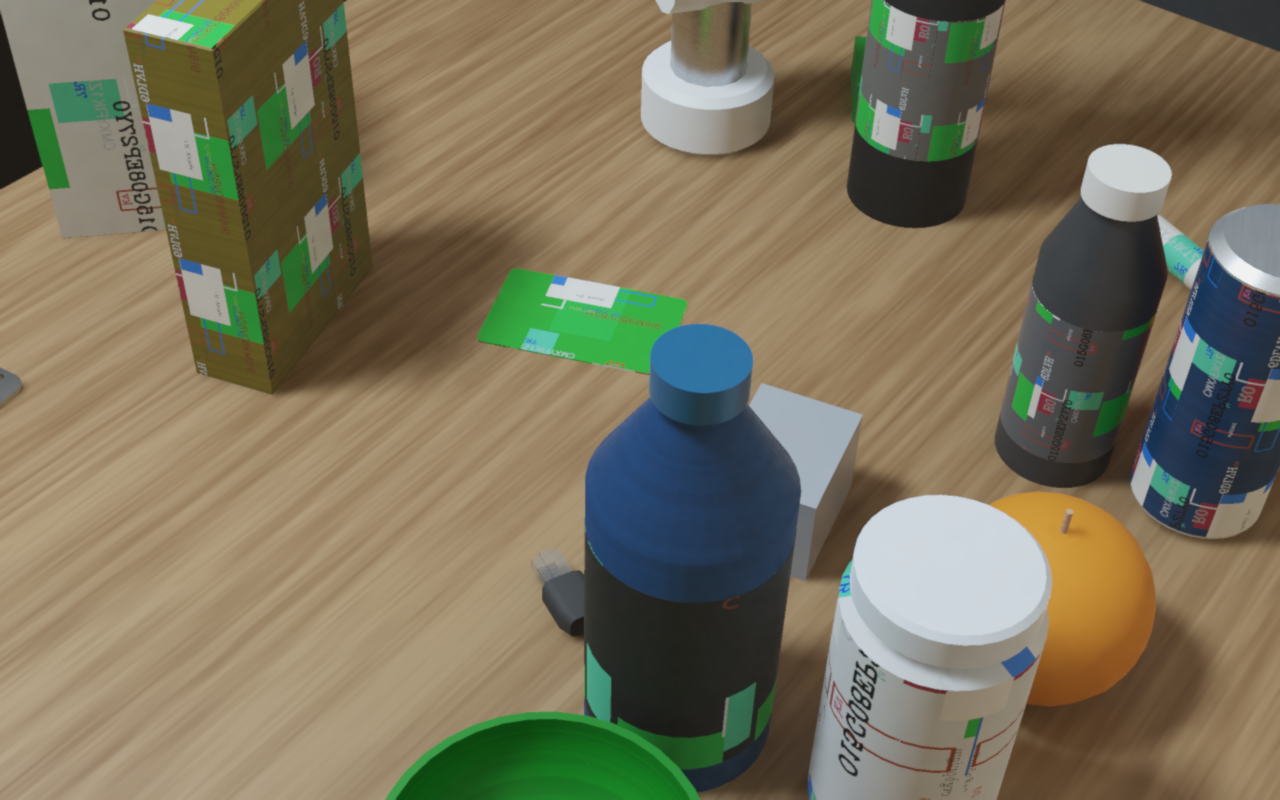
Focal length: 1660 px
For the bottle at (x=690, y=561) and the spot at pixel (x=1238, y=729), which is farther from the camera?
Answer:
Of the pair the bottle at (x=690, y=561) and the spot at pixel (x=1238, y=729), the one farther out is the spot at pixel (x=1238, y=729).
For the plug at (x=561, y=590) and the jar at (x=930, y=654), which is farther from the camera?
Answer:
Of the pair the plug at (x=561, y=590) and the jar at (x=930, y=654), the one farther out is the plug.
For the spot at pixel (x=242, y=329) and the spot at pixel (x=1011, y=770), which is farther from the camera?
Answer:
Of the pair the spot at pixel (x=242, y=329) and the spot at pixel (x=1011, y=770), the one farther out is the spot at pixel (x=242, y=329).
For the spot at pixel (x=28, y=87) and the can at (x=1219, y=388), which is farther from the camera?
Answer:
Of the pair the spot at pixel (x=28, y=87) and the can at (x=1219, y=388), the one farther out is the spot at pixel (x=28, y=87).
For the spot at pixel (x=719, y=529) and the spot at pixel (x=713, y=767), which is farther from the camera?
Answer:
Of the pair the spot at pixel (x=719, y=529) and the spot at pixel (x=713, y=767), the one farther out is the spot at pixel (x=713, y=767).
Distance of the spot at pixel (x=488, y=696) from the lens? In cm, please.
Answer:
From the lens, the spot at pixel (x=488, y=696) is about 60.6 centimetres away.
If I drew a straight line from the can at (x=1219, y=388) to the bottle at (x=690, y=561), how long would it be? In cm, please.
Answer:
distance from the can at (x=1219, y=388) to the bottle at (x=690, y=561) is roughly 24.0 centimetres
